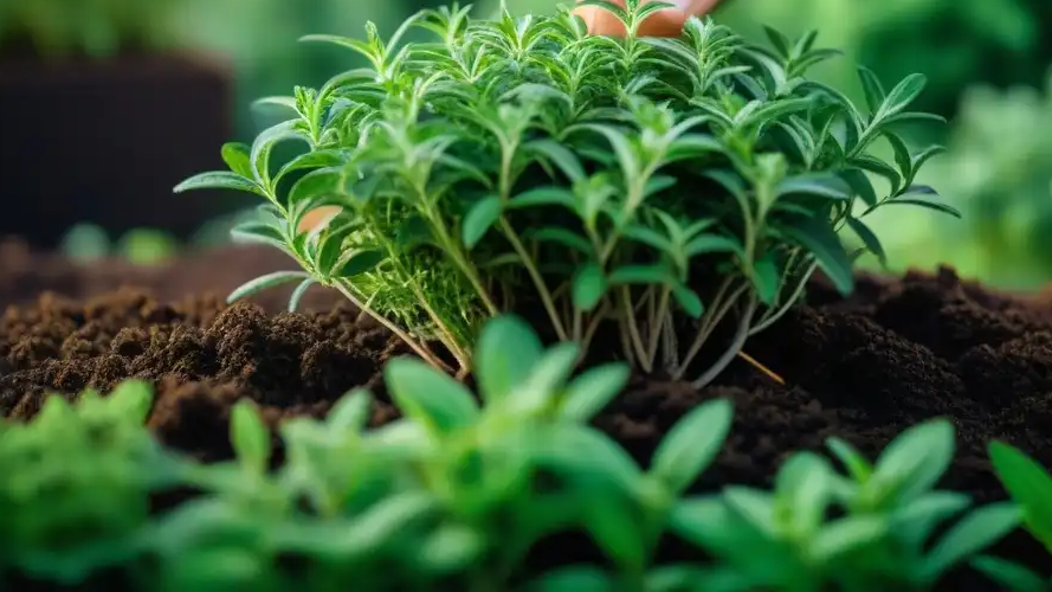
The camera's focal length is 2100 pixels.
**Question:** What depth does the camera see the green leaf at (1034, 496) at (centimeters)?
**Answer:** Looks like 59.5 cm.

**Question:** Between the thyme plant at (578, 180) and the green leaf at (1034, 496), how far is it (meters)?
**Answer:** About 0.158 m apart.

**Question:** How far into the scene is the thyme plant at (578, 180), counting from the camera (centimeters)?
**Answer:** Depth: 61.7 cm.

